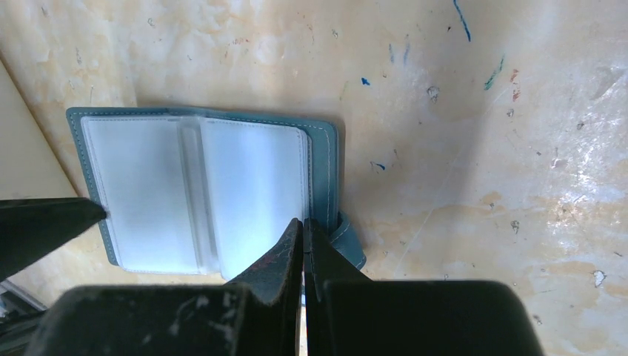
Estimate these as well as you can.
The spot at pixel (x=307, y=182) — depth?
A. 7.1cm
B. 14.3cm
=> B. 14.3cm
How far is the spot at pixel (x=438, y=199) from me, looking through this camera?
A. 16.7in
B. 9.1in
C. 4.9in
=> C. 4.9in
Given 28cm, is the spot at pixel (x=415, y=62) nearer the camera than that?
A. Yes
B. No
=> A. Yes
